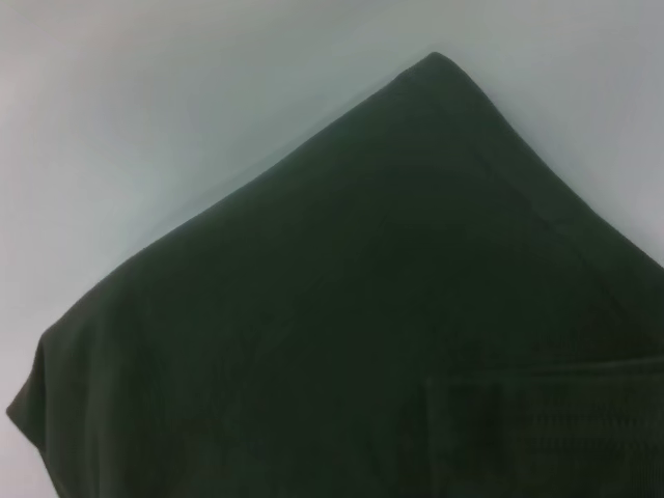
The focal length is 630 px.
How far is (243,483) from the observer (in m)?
0.210

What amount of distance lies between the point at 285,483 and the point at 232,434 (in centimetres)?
2.5

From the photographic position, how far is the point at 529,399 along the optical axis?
192 millimetres

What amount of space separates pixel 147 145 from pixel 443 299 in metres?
0.185

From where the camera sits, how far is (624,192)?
0.255 m

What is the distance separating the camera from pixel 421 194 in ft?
0.763

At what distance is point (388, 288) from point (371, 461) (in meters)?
0.058

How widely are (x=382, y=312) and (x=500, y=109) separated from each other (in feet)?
0.366

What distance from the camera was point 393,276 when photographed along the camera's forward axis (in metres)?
0.225

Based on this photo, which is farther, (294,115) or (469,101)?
(294,115)

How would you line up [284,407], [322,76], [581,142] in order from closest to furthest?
[284,407], [581,142], [322,76]

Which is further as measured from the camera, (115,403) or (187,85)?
(187,85)

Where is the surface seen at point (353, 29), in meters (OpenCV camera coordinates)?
(0.008, -0.113, 0.321)

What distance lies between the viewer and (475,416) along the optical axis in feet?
0.638

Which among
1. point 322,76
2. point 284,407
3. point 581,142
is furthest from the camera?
point 322,76

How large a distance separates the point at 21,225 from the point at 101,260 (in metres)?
0.055

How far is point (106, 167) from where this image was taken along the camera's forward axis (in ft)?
1.063

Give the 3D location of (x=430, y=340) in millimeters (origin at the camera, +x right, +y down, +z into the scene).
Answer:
(31, 30, 213)

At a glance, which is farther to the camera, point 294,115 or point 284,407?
point 294,115

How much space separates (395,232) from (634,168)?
0.348 ft

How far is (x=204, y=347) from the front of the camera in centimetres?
22.5

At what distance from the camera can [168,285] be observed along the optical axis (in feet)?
0.775

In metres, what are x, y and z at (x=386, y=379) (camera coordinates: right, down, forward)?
(0.016, 0.043, 0.213)
